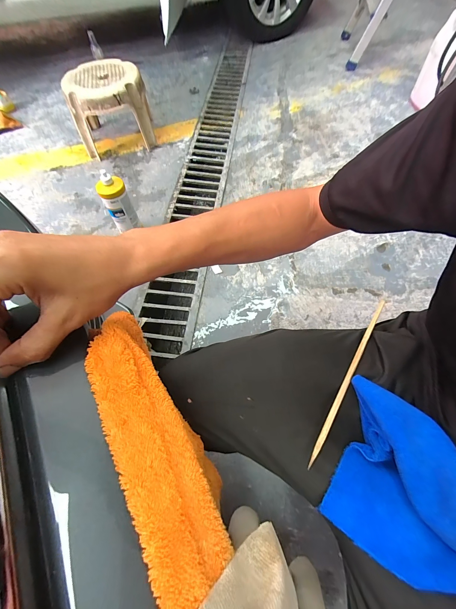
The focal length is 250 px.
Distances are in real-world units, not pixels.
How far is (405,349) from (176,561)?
35.4 cm

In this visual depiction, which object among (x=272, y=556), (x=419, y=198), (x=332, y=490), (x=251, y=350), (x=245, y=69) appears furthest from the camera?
(x=245, y=69)

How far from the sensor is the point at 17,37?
171.6 cm

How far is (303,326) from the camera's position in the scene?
0.72 meters

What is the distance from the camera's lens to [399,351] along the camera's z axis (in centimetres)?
35.1

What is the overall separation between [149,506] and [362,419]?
28.7cm

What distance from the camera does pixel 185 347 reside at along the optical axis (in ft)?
2.35

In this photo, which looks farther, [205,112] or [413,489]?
[205,112]

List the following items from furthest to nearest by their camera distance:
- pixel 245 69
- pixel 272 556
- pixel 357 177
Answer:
pixel 245 69
pixel 357 177
pixel 272 556

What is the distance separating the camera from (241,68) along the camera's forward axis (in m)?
1.47

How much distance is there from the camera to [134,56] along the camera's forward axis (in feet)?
4.96

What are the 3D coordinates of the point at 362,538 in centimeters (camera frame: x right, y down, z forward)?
(14.0, 24.3, 26.3)

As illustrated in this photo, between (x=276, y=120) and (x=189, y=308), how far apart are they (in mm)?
1052

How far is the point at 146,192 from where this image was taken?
101.1cm

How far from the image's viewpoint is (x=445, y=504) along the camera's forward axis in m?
0.25

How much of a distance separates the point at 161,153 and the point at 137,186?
0.21 m

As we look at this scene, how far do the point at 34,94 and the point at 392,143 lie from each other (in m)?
1.87

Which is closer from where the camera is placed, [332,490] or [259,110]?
[332,490]

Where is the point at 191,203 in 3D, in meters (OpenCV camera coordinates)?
(-0.143, -0.397, 0.988)

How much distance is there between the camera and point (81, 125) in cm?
101.3

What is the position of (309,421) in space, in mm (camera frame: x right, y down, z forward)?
(101, 146, 315)

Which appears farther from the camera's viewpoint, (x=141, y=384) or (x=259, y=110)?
(x=259, y=110)

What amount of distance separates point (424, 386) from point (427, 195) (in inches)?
10.25
